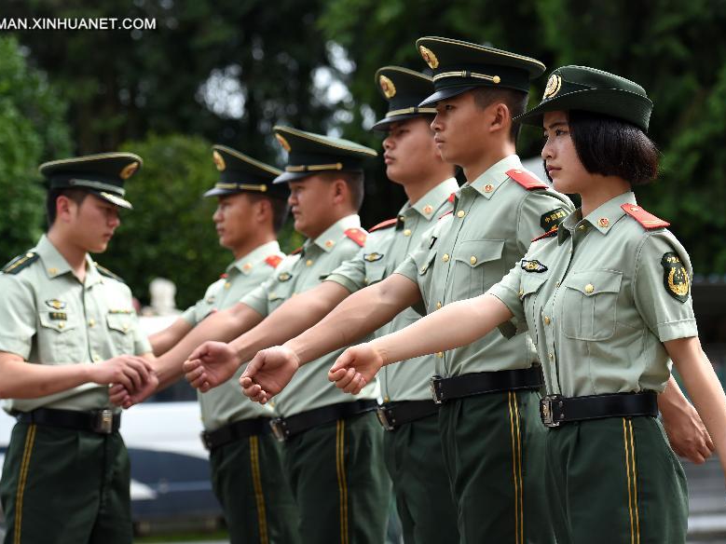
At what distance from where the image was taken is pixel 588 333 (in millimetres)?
3185

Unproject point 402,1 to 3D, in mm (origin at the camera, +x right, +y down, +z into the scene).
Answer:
(565, -3909, 17295)

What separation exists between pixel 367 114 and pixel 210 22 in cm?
525

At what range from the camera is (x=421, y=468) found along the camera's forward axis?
14.1ft

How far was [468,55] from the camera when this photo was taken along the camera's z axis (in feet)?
13.2

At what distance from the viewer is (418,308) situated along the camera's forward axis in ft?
13.8

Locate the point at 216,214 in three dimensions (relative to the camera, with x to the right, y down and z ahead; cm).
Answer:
(-78, -30, 637)

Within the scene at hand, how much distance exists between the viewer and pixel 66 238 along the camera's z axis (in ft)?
17.6

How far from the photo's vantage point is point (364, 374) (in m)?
3.21

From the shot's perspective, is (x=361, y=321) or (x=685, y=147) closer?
(x=361, y=321)

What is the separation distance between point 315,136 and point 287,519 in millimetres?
1825

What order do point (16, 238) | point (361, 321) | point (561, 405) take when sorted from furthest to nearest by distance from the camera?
point (16, 238) → point (361, 321) → point (561, 405)

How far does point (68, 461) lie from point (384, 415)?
55.6 inches

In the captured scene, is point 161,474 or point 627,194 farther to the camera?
point 161,474

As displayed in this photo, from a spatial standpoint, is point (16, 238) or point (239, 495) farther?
point (16, 238)

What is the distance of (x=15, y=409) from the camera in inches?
201

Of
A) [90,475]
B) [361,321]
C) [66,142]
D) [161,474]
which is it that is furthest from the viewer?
[66,142]

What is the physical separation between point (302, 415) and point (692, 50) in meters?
12.9

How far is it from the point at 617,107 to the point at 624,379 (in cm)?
75

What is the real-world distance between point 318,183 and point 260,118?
730 inches

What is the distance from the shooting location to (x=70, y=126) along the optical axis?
75.0ft

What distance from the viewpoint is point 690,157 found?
51.4 feet

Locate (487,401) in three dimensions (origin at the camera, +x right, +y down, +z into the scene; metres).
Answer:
(0.40, 0.41, 3.82)
